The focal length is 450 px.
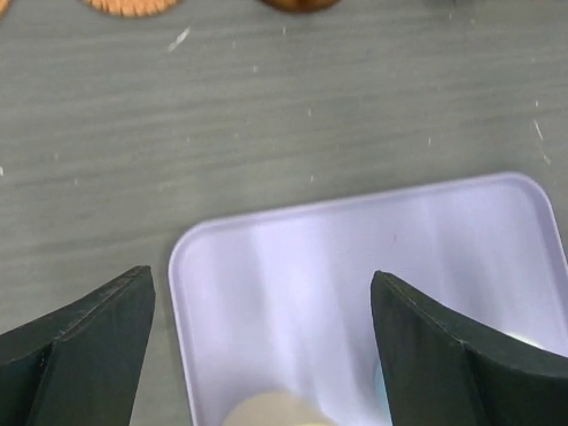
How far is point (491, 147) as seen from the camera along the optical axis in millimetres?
386

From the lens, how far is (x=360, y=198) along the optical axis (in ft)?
1.120

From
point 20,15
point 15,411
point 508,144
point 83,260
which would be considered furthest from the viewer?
point 508,144

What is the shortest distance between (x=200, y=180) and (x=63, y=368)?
25.2 cm

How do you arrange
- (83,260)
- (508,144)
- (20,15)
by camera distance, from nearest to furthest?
(83,260) < (20,15) < (508,144)

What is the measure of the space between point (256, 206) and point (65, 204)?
13.3 cm

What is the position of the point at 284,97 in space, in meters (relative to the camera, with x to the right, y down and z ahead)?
(0.000, -0.090, 0.353)

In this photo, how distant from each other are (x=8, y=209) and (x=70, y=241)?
0.046 metres

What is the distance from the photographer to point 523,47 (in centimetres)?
41.4

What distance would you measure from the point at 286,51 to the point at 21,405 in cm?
33.7

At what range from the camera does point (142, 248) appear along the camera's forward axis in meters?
0.309

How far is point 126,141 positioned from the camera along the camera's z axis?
0.320 metres

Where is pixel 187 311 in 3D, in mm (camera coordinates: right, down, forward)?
(-66, 68, 305)

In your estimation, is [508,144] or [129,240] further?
[508,144]

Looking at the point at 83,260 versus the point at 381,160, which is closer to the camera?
the point at 83,260

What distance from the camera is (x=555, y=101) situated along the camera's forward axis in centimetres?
41.0

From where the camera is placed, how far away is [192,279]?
30.9cm

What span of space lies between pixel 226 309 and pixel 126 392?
0.638 feet

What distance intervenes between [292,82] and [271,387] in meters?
0.230

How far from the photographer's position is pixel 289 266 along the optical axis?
0.326m

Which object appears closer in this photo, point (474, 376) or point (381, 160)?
point (474, 376)

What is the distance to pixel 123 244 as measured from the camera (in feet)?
1.005

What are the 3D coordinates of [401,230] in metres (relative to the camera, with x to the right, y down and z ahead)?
(0.090, 0.013, 0.351)
